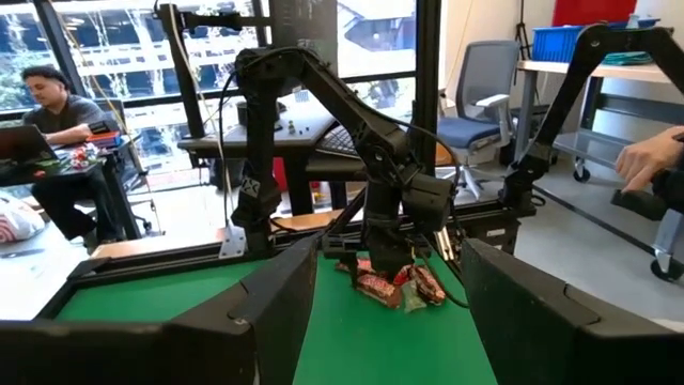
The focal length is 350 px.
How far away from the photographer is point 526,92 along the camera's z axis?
8.059 feet

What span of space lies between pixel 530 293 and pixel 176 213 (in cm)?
299.5

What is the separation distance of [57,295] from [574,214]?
2769mm

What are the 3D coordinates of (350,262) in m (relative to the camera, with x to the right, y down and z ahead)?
(0.008, 0.109, 0.568)

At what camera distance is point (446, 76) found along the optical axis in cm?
305.7

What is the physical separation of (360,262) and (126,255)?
0.511 m

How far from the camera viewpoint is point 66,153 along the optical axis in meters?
1.763

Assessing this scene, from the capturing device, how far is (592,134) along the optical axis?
2.524 m

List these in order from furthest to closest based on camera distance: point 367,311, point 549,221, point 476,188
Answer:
point 476,188 → point 549,221 → point 367,311

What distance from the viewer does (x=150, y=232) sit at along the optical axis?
2.436m

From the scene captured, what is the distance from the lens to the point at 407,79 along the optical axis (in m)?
3.543

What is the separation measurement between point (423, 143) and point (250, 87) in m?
0.341

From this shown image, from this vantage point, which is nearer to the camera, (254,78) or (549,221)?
(254,78)

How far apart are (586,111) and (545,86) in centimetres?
35.9

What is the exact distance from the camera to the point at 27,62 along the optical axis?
262.3cm

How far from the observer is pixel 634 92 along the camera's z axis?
7.387 ft

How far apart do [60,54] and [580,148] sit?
13.031ft

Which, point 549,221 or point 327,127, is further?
point 549,221

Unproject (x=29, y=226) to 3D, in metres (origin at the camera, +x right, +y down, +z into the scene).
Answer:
(-2.405, 0.232, 2.607)

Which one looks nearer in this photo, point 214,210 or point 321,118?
point 321,118

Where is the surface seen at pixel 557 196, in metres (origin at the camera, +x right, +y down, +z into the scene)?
(1.609, 0.004, 2.605)

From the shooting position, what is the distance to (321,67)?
0.523 meters

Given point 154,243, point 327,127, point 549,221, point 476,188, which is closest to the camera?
point 154,243
